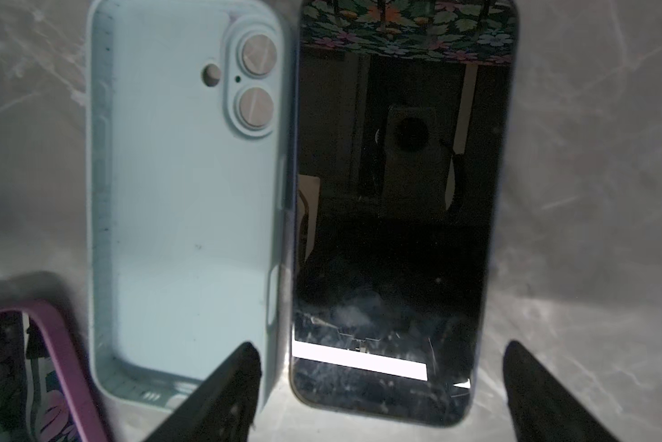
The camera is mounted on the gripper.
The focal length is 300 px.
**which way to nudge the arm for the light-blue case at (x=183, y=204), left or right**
Left

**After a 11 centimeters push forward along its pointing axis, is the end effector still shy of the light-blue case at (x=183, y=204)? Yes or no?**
No

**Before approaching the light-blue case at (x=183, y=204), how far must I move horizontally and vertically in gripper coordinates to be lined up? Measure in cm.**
Left: 8 centimeters / up: 3 centimeters

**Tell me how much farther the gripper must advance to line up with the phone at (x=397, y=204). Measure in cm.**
3 centimeters

